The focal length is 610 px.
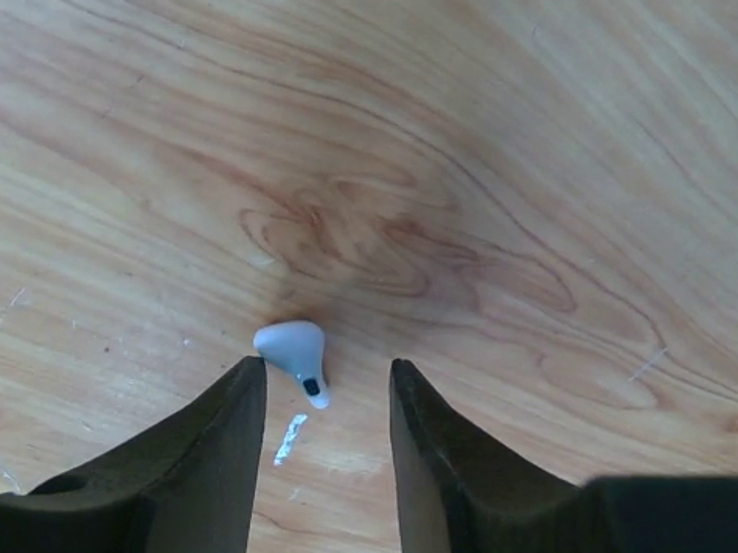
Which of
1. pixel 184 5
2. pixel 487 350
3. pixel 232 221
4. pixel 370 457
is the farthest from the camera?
pixel 370 457

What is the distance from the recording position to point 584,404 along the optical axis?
0.175 meters

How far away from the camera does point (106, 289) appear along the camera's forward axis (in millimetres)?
138

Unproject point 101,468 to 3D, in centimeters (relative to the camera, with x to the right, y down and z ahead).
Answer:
(-3.7, 2.6, 8.1)

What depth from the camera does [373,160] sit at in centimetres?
12.1

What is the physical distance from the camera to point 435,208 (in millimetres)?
129

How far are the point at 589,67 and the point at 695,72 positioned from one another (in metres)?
0.020

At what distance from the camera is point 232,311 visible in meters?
0.145

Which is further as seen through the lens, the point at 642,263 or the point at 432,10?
the point at 642,263

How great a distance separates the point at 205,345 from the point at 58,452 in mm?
68

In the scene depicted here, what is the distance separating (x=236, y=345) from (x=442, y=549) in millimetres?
95

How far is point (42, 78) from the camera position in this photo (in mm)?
107

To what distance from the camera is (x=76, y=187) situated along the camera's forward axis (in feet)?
0.397

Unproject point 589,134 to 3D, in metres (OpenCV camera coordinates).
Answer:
(0.043, -0.028, 0.120)

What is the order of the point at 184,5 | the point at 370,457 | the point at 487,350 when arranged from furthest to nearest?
the point at 370,457 → the point at 487,350 → the point at 184,5

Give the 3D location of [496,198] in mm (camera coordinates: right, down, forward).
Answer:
(27, -16, 128)

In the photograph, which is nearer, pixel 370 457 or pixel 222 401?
pixel 222 401

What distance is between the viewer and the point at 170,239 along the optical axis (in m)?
0.131

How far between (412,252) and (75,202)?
7.2cm

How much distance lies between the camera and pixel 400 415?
117 mm

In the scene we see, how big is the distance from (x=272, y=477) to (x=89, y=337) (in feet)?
0.249

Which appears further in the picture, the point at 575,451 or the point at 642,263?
the point at 575,451

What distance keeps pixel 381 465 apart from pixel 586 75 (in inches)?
5.05
